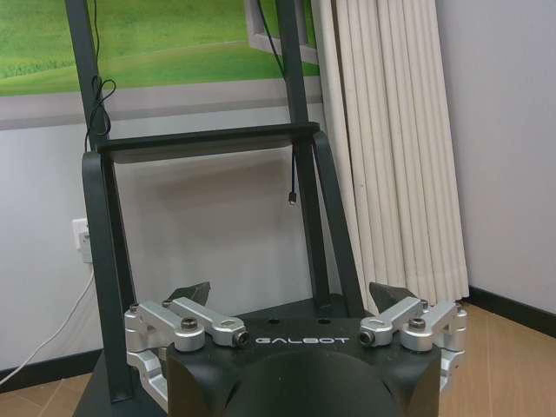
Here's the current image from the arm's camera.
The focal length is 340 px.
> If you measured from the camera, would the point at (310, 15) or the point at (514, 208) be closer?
Of the point at (310, 15) and the point at (514, 208), nearest the camera position is the point at (514, 208).
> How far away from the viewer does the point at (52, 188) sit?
The estimated depth of the point at (52, 188) from the camera is 90.2 cm.
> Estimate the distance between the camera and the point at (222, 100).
The distance between the lens and the point at (222, 100) is 99.6 cm.
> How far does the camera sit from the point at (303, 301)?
The point at (303, 301) appears at a camera distance of 106.8 cm.
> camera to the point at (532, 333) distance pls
Relative to the camera, the point at (532, 333) sits at a depth of 86.4 cm.
